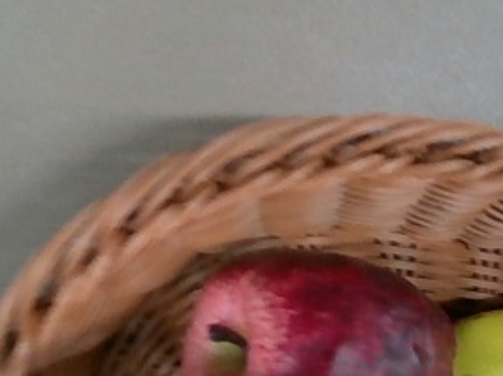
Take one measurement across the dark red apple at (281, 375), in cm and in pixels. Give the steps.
True size ≈ 7.4 cm
Edges: (183, 375), (451, 375)
Apparent size = 451 − 183 = 268 px
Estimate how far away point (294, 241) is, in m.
0.23
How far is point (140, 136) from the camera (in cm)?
24.2
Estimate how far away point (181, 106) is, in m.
0.24
